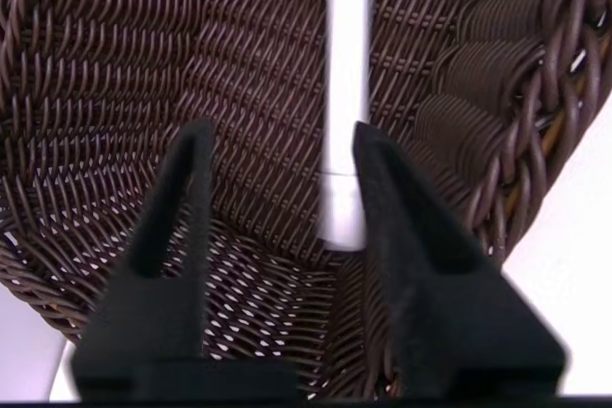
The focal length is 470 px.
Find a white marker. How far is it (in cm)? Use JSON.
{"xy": [347, 81], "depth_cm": 21.8}
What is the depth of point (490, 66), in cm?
14.5
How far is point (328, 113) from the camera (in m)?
0.227
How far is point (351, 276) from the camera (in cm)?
21.9
